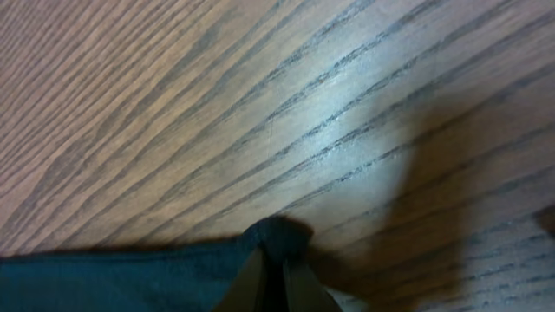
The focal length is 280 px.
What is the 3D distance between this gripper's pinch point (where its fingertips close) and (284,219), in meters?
0.013

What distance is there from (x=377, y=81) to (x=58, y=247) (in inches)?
6.84

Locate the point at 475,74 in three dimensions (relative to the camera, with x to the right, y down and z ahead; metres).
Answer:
(0.052, -0.021, 0.072)

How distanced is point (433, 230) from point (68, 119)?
0.158 metres

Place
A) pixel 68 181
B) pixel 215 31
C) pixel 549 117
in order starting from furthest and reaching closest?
pixel 68 181 > pixel 215 31 > pixel 549 117

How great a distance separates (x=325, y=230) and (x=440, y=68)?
0.058 meters

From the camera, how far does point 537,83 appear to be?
0.068 meters

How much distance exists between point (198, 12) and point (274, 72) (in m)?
0.037

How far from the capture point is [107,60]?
120 millimetres

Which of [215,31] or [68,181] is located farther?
[68,181]

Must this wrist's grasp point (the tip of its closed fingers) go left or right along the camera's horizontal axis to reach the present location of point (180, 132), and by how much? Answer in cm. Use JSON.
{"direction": "left", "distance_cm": 3.6}

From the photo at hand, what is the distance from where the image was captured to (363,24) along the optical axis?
0.264ft

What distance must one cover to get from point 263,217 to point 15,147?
15.0cm

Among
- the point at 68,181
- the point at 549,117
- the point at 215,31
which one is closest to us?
the point at 549,117

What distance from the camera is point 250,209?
0.101 m

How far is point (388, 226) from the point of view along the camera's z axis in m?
0.084

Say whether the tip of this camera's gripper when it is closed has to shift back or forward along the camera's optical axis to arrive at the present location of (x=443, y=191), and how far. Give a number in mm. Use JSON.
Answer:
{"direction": "back", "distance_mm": 17}

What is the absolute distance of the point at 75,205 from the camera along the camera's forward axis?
0.454ft

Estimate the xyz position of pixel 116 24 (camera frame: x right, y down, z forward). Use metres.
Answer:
(-0.066, -0.054, 0.115)

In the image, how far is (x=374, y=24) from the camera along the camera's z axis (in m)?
0.079

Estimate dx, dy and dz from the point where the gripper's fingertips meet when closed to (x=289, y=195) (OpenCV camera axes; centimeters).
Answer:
(0.5, -2.1, 0.0)

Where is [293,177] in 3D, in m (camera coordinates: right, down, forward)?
(0.006, 0.007, 0.094)

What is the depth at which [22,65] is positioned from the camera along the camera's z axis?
0.142 m

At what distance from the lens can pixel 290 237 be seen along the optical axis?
0.092 m

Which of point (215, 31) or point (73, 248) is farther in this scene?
point (73, 248)

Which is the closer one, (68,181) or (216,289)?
(216,289)

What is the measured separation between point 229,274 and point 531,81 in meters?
0.109
